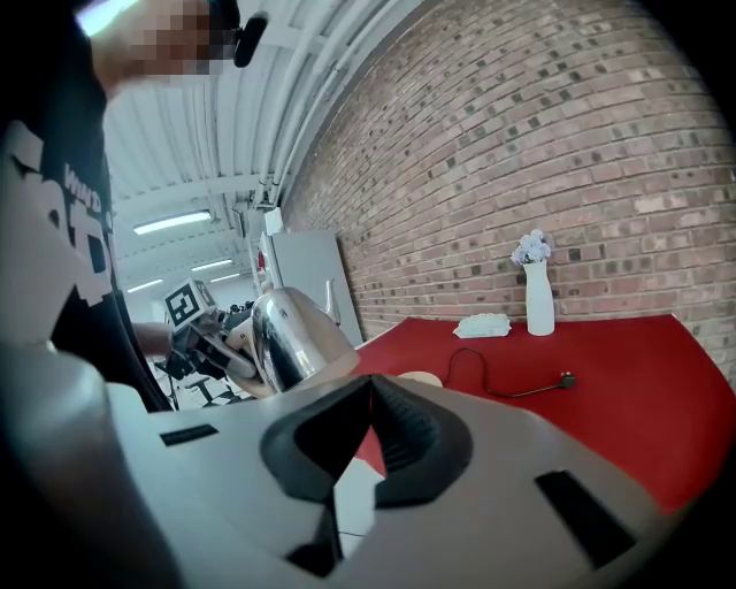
Q1. So how far away from us is the spot at 484,318 in this picture?
A) 1.9 ft B) 0.7 ft C) 1.1 ft
A1. A

Q2. Is it the spot at 216,291 or the spot at 441,186 that's farther from the camera?
A) the spot at 441,186 B) the spot at 216,291
A2. B

Q3. From this vantage point, how far off is the spot at 336,230?
A) 1.3 ft B) 2.5 ft C) 0.7 ft D) 4.8 ft
A3. D

Q4. Has the spot at 234,290 got more than 5 ft of space between it and the camera?
A) No B) Yes
A4. B

Q5. the depth at the spot at 426,275?
A) 5.9 ft B) 2.9 ft
A5. B

